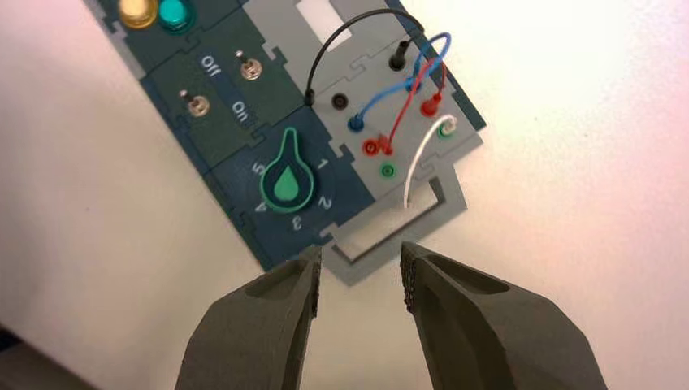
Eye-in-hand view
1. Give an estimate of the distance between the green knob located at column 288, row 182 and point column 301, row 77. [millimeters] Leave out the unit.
90
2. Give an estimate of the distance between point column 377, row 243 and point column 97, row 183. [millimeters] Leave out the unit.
314
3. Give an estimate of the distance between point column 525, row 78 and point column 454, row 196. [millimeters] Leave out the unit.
179
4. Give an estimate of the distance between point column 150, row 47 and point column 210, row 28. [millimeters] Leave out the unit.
54
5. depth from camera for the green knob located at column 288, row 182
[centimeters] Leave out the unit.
26.2
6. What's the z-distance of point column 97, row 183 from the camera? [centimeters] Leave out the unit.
37.7
